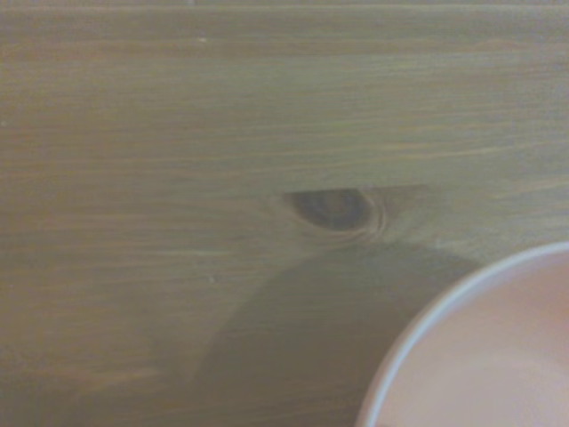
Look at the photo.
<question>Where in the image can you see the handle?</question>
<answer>I can't find the handle in this picture.</answer>
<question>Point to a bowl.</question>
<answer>(480, 356)</answer>
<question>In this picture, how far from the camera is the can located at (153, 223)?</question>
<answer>I can't answer that: there isn't a can in the photo.</answer>
